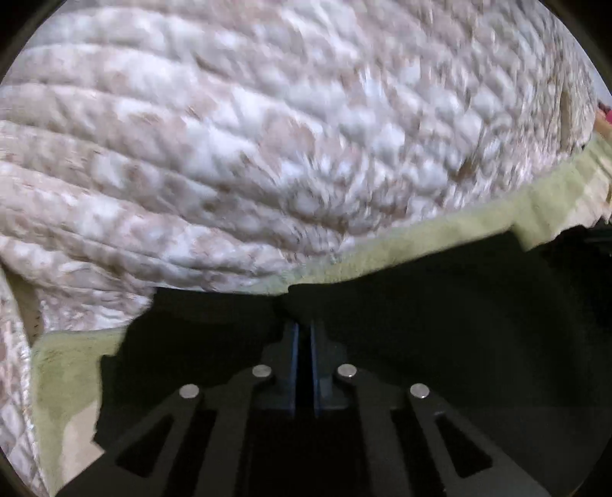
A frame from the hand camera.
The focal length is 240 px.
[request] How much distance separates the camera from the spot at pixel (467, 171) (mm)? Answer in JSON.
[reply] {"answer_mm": 200}
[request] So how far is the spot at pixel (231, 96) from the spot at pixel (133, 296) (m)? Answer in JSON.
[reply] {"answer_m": 0.180}
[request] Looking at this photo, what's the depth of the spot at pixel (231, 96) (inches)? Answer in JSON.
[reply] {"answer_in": 4.8}
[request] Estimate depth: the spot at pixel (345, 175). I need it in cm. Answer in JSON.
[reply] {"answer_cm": 17.3}
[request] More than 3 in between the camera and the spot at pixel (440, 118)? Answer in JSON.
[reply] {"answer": true}
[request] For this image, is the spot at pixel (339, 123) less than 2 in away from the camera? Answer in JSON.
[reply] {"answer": false}
